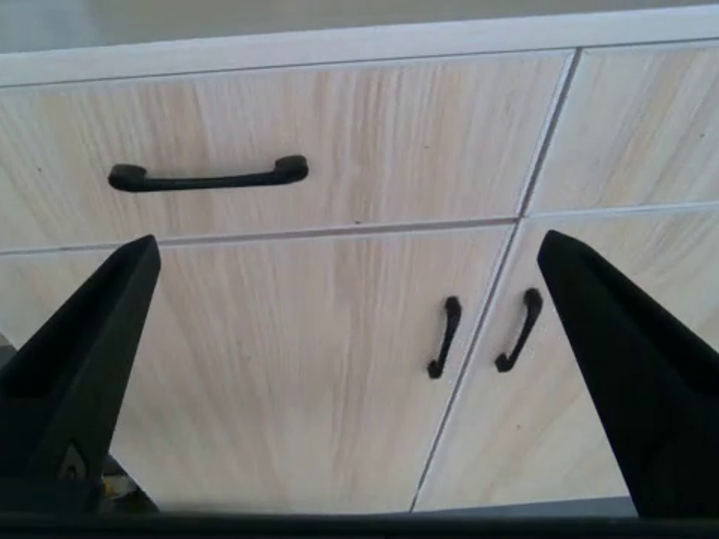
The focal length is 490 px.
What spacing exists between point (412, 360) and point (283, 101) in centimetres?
36.6

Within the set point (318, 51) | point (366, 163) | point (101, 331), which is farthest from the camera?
point (366, 163)

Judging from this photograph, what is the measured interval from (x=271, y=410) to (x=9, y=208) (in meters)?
0.404

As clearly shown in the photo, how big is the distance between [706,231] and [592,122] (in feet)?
0.712

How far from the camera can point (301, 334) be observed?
0.522m

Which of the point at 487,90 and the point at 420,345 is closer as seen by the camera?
the point at 487,90

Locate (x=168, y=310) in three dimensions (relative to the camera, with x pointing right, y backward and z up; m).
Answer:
(-0.185, -0.456, -0.040)

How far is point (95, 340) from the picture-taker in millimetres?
80

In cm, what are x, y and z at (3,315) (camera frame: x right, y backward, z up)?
(-33.4, -42.8, -4.3)

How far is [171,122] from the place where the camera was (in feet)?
0.968

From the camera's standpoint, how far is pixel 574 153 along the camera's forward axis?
0.378 meters

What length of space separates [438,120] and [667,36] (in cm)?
14.0

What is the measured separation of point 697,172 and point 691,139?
45 mm

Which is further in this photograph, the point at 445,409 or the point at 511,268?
the point at 445,409

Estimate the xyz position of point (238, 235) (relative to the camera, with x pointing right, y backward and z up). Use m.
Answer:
(-0.098, -0.387, 0.027)

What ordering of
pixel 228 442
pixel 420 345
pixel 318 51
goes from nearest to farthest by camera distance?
pixel 318 51 → pixel 420 345 → pixel 228 442

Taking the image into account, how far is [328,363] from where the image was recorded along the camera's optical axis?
0.569m

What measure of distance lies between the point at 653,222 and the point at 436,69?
0.285 meters

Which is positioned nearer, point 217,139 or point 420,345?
point 217,139

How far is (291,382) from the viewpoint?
0.589m

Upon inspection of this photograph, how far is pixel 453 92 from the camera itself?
31.3 cm

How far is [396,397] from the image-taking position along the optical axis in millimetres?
642

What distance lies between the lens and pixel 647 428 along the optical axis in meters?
0.087
